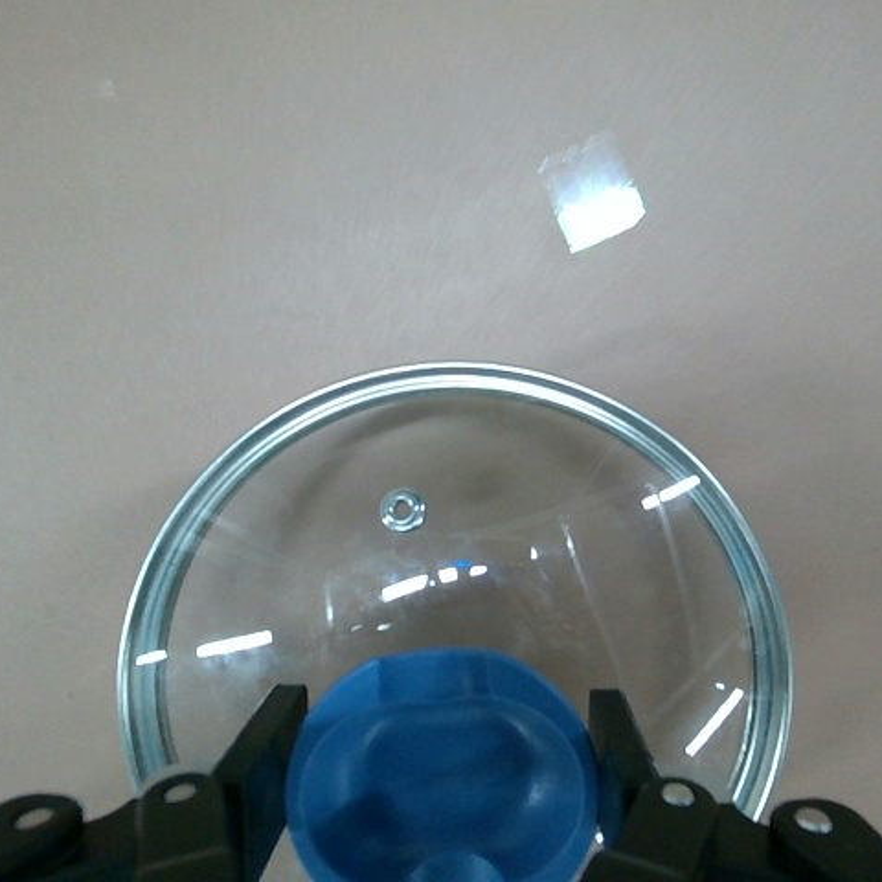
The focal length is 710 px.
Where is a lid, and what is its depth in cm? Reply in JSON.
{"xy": [484, 506], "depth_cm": 23.4}
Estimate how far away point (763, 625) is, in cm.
18.5
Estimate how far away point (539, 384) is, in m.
0.181
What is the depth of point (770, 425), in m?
0.243
